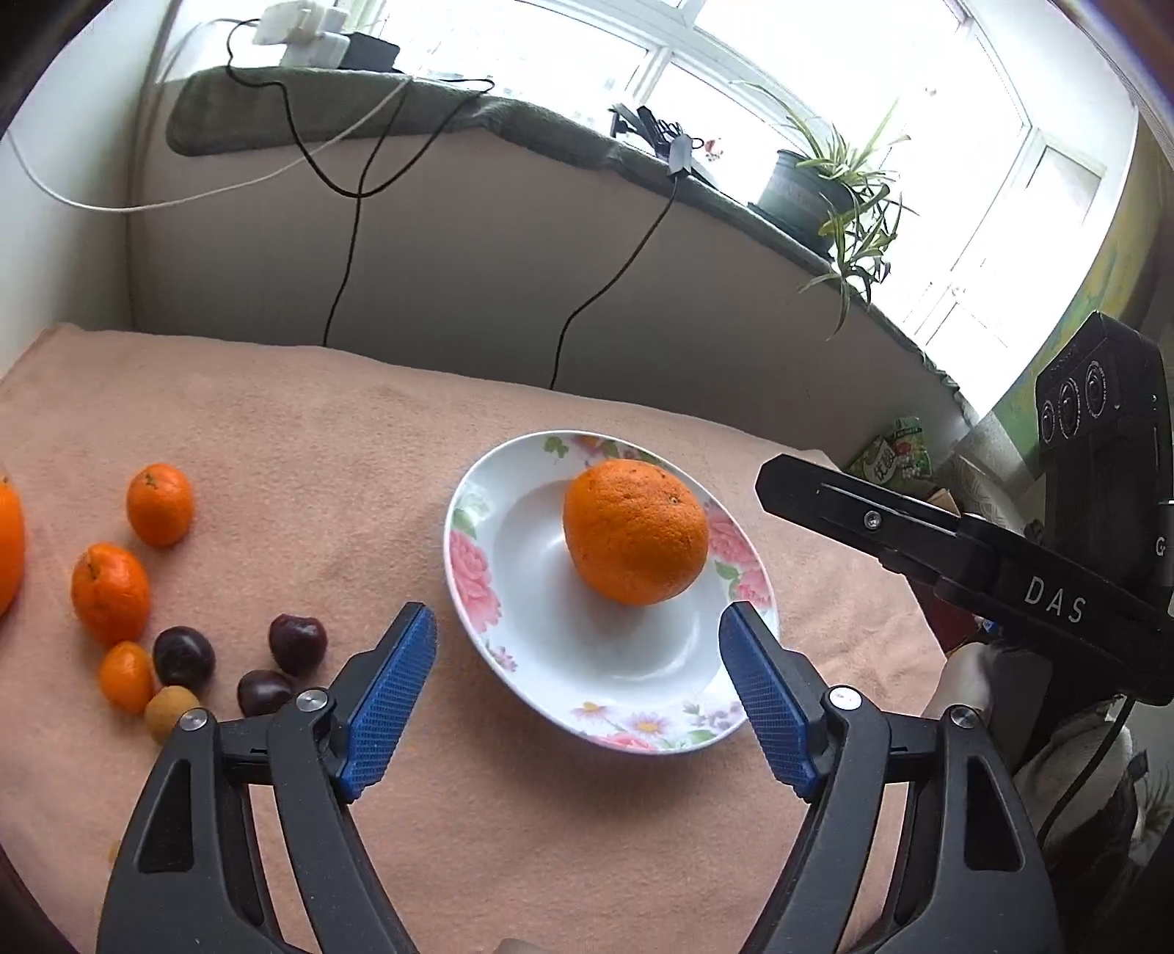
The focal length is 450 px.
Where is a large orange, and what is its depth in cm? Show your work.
Pixel: (633, 525)
Opposite edges: (635, 461), (635, 605)
Apparent span = 605 - 461 = 144 px
Actual span ≈ 6.7 cm
Distance = focal length · actual span / apparent span = 450 · 6.7 / 144 = 20.9 cm
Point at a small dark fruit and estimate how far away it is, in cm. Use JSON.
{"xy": [295, 637], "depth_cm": 13.6}
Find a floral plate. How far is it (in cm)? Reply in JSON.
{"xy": [625, 677], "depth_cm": 19.6}
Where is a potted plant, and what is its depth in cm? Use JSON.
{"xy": [833, 223], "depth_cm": 35.1}
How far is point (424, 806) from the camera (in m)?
0.127
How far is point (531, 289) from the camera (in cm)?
40.2
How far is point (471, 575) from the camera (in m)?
0.177
